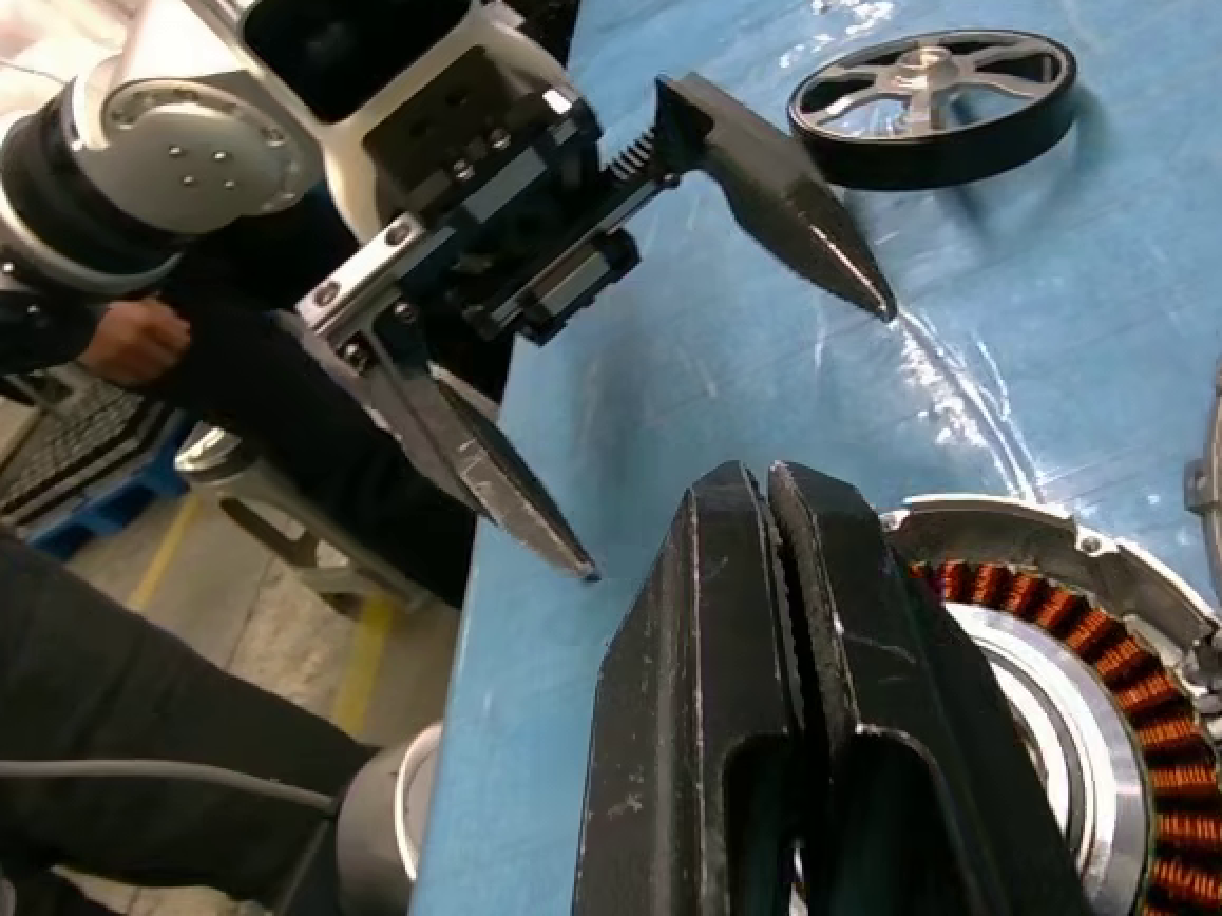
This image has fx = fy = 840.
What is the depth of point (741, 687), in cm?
6.1
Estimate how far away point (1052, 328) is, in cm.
19.7
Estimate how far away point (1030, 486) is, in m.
0.174
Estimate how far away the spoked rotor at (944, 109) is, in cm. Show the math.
Real size ≈ 7.7 cm
Endpoints: (791, 126), (1068, 96)
Size in the image = √((1068 − 791)² + (126 − 96)²) = 279 px
Distance from the camera = focal length × real size / size in the image = 840 × 7.7 / 279 = 23.2 cm
